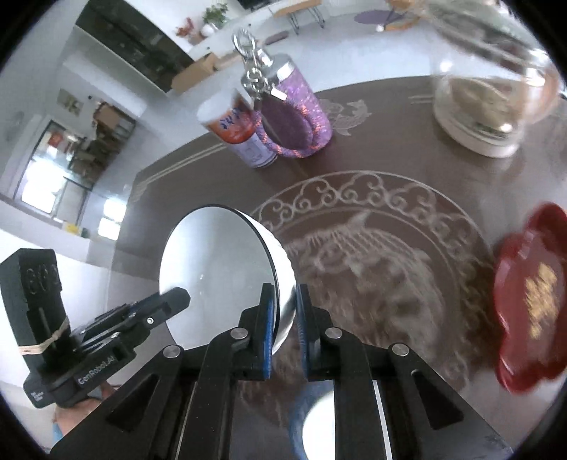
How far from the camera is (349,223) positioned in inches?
9.34

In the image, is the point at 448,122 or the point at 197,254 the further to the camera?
the point at 448,122

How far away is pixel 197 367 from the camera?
66mm

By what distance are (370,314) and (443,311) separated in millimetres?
79

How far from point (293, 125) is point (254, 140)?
6.5 cm

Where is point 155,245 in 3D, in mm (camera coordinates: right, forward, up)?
(-266, 411, -22)

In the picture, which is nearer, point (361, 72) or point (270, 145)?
point (270, 145)

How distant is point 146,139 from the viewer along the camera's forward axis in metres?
2.357

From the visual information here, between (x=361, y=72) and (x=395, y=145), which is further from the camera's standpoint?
(x=361, y=72)

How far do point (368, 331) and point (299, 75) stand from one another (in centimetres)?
28.1

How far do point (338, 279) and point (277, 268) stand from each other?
135mm

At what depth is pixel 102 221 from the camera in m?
2.492

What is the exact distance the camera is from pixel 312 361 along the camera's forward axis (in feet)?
0.225

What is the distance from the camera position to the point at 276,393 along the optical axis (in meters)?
0.210

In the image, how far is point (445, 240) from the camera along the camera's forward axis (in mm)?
180

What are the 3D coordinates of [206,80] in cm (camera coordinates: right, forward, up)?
(-88.6, 202.5, 183.3)

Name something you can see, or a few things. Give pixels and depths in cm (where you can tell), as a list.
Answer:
- table (372,248): 21.7 cm
- glass-domed dish (489,103)
- purple flask (298,117): 21.7 cm
- red tray (532,294)

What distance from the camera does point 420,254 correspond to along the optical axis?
0.190 m
